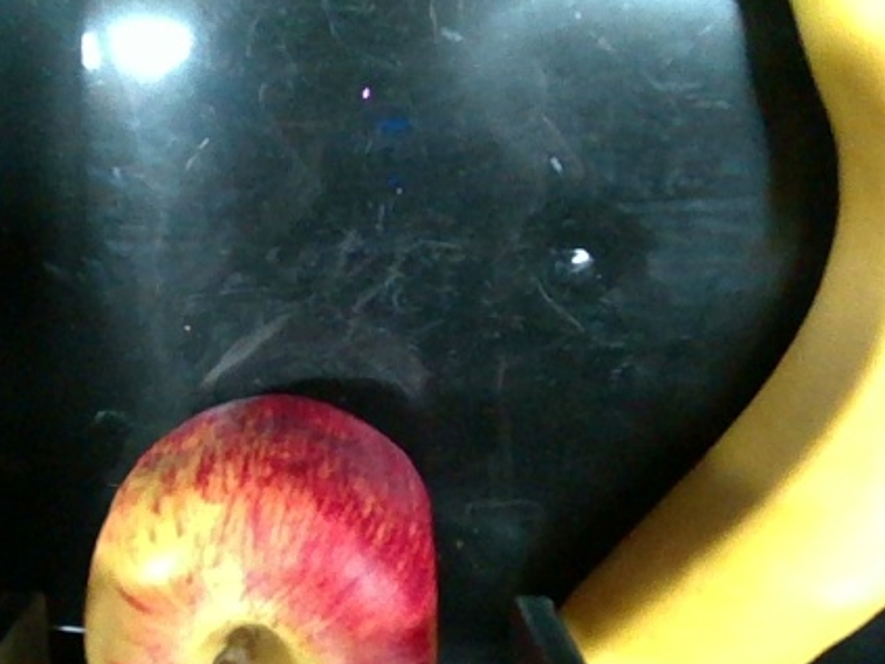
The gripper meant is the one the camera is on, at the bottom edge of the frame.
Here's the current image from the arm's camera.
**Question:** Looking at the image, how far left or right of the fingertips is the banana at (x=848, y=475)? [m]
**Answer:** 0.103 m to the right

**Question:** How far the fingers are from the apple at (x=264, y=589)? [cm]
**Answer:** around 3.9 cm

